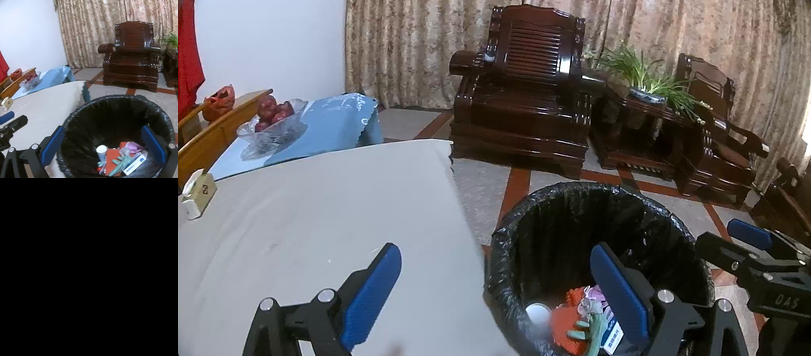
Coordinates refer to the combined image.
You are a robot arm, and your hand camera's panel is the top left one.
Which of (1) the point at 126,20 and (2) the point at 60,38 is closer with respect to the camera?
(1) the point at 126,20

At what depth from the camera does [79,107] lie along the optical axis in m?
0.352

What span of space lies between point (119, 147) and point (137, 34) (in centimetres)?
173.2

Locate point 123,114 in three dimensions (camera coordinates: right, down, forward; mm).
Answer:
(133, 96, 348)

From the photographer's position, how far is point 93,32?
1.960 metres

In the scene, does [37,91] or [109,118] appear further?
[37,91]

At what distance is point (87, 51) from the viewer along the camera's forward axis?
228.3cm

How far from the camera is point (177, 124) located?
1.897 feet

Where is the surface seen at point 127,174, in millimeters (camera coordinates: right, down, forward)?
(133, 320, 232)

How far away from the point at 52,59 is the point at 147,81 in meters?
2.191

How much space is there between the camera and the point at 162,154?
4.8cm

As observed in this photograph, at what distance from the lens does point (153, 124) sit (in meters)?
0.241

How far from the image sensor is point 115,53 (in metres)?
1.453

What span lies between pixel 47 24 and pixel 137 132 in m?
2.794

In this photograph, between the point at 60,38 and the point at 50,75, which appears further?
the point at 60,38

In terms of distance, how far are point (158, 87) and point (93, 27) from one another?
1.815 meters

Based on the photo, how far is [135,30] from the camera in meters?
1.337
